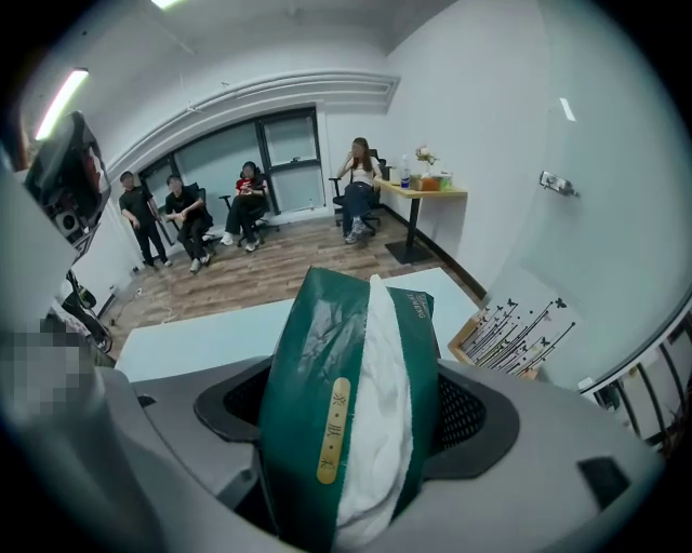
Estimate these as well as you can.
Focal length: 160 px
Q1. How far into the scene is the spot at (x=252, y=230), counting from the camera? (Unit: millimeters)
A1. about 2128 millimeters

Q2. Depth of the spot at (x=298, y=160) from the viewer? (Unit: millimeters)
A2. about 2357 millimeters

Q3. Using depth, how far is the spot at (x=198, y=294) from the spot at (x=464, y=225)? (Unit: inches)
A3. about 115.9 inches

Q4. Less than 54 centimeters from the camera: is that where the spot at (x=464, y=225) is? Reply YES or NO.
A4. NO

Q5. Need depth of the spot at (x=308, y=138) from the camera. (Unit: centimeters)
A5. about 217.2 centimeters

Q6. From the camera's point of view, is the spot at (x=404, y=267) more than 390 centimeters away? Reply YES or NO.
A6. NO

